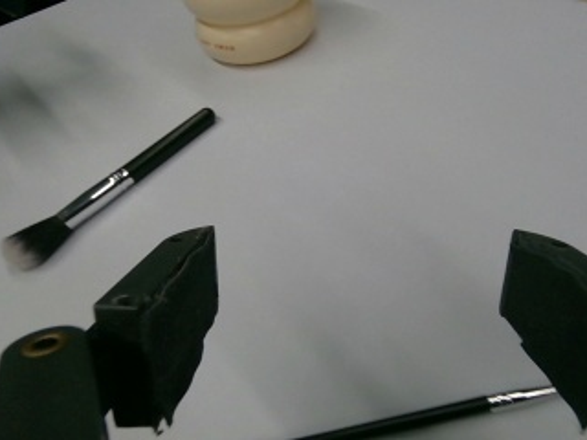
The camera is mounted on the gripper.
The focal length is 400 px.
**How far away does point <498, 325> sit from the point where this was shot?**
16.3 centimetres.

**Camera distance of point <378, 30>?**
33.0 centimetres.

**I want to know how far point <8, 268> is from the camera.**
24.1 centimetres.

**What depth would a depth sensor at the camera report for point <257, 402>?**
16.5 centimetres.

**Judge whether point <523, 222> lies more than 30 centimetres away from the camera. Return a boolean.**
False

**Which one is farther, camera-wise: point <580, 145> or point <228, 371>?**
Point <580, 145>.

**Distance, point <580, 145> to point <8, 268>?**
33.5 centimetres.

